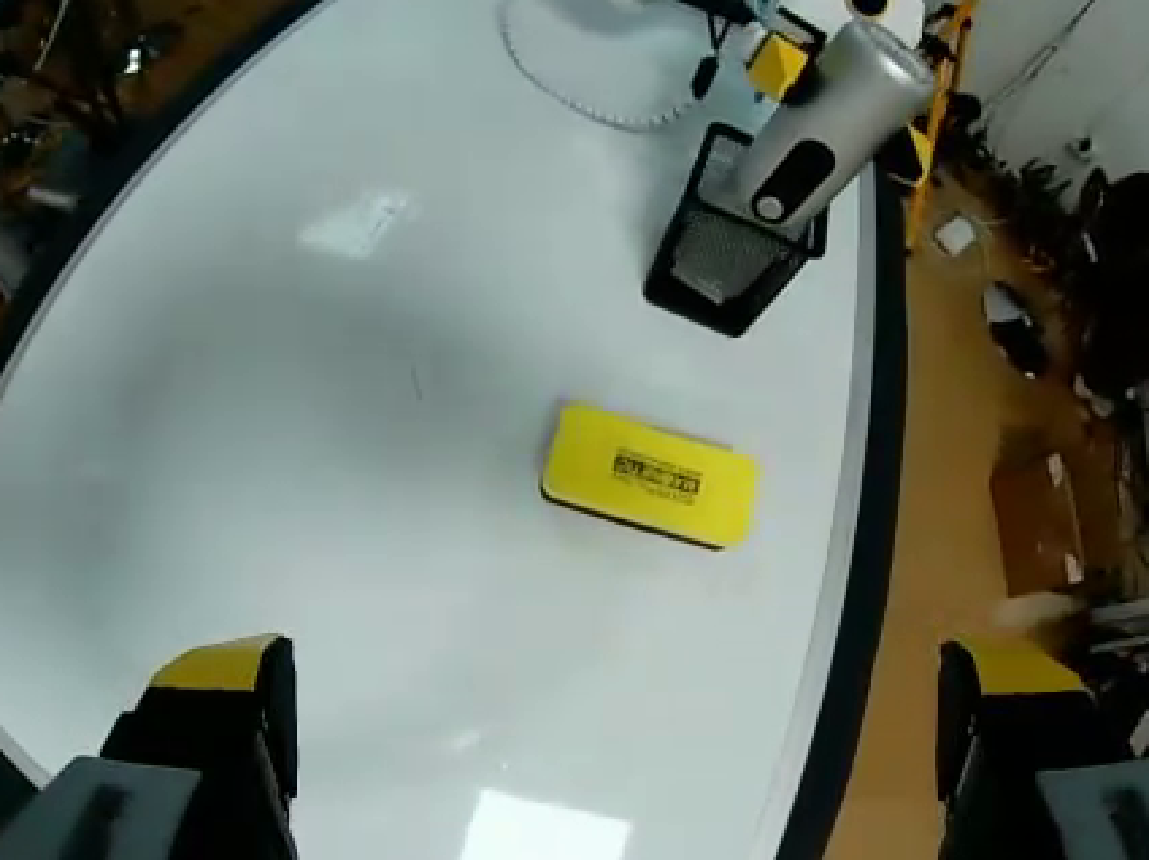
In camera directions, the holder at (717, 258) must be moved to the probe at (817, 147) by 34 millimeters right, 34 millimeters up and 81 millimeters back.
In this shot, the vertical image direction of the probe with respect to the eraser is up.
